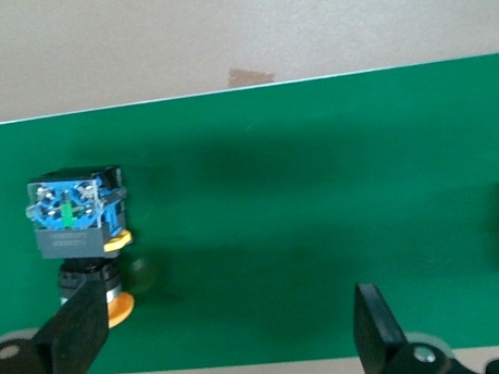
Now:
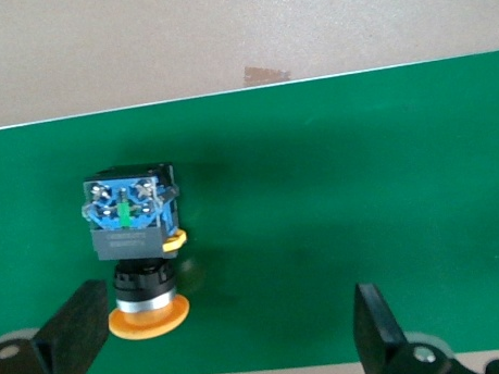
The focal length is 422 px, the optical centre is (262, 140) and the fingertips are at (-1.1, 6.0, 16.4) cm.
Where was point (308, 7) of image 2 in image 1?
[292, 11]
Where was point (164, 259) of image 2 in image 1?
[106, 258]
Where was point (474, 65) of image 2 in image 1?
[454, 70]
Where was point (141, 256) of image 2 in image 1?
[84, 255]
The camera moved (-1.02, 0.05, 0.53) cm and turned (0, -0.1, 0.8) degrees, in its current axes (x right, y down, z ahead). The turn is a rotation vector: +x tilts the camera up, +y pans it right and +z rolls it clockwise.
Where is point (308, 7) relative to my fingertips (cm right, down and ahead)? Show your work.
Match in image 1: (292, 11)
Lens distortion: small
Without the rotation = (292, 11) rotated by (0, 0.1, -0.8) degrees = (291, 11)
Shift in x = 291 - 308 = -17 px
Pixels from centre = 291 - 262 = 29 px
Depth = (focal length * move right - pixels from centre * move ahead) / shift = (422 * (-1.02) - 29 * 0.53) / (-17) = (-430.44 - 15.37) / (-17) = -445.81 / (-17) = 26.2 cm
Right of the camera: about 2.8 cm
Down from the camera: about -8.4 cm
Offset = (right, down, depth) - fingertips = (2.8, -8.4, 26.2) - (-1.1, 6.0, 16.4) = (3.9, -14.4, 9.8) cm
Between the fingers? no
